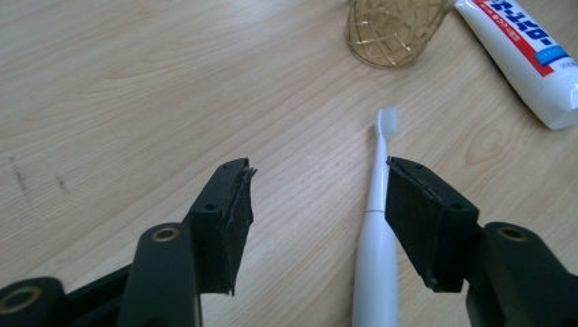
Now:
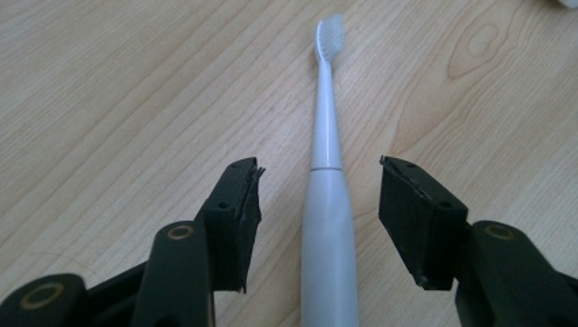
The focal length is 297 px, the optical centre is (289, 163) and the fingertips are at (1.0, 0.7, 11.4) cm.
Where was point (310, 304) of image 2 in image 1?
[362, 312]
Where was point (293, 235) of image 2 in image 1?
[348, 259]
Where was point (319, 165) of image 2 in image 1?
[373, 208]
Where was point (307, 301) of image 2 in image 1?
[359, 309]
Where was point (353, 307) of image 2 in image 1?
[395, 312]
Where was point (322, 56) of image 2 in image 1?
[381, 133]
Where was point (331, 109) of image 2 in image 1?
[384, 170]
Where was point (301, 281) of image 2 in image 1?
[354, 294]
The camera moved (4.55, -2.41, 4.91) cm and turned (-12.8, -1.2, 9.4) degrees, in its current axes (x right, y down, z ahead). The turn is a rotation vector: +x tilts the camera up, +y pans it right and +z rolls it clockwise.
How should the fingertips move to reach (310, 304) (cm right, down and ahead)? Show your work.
Same point in image 1: (362, 312)
Lens distortion: small
With the camera's turn undone = (362, 312) rotated by (12.8, 1.2, -9.4) degrees = (379, 224)
Shift in y = 224 - 304 = -80 px
Pixels from centre = 224 - 163 = 61 px
Depth = (focal length × move down - pixels from centre × move ahead) / shift = (297 × (-2.41) - 61 × 4.91) / (-80) = (-715.77 - 299.51) / (-80) = -1015.28 / (-80) = 12.7 cm
Right of the camera = (x - centre x) × depth / focal length = (310 - 289) × 12.7 / 297 = 0.9 cm
Down from the camera = (y - centre y) × depth / focal length = (304 - 163) × 12.7 / 297 = 6.0 cm
From the fingertips = (right, down, depth) - fingertips = (0.9, 6.0, 12.7) - (1.0, 0.7, 11.4) = (-0.1, 5.3, 1.3) cm
Is that point where the fingertips would close? no
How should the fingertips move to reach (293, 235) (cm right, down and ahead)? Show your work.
Same point in image 1: (348, 259)
Lens distortion: small
With the camera's turn undone = (348, 259) rotated by (12.8, 1.2, -9.4) degrees = (361, 179)
Shift in x = 361 - 293 = 68 px
Pixels from centre = 361 - 289 = 72 px
Depth = (focal length × move right - pixels from centre × move ahead) / shift = (297 × 4.55 - 72 × 4.91) / 68 = (1351.35 - 353.52) / 68 = 997.83 / 68 = 14.7 cm
Right of the camera = (x - centre x) × depth / focal length = (293 - 289) × 14.7 / 297 = 0.2 cm
Down from the camera = (y - centre y) × depth / focal length = (235 - 163) × 14.7 / 297 = 3.6 cm
From the fingertips = (right, down, depth) - fingertips = (0.2, 3.6, 14.7) - (1.0, 0.7, 11.4) = (-0.8, 2.9, 3.3) cm
Is that point where the fingertips would close? no
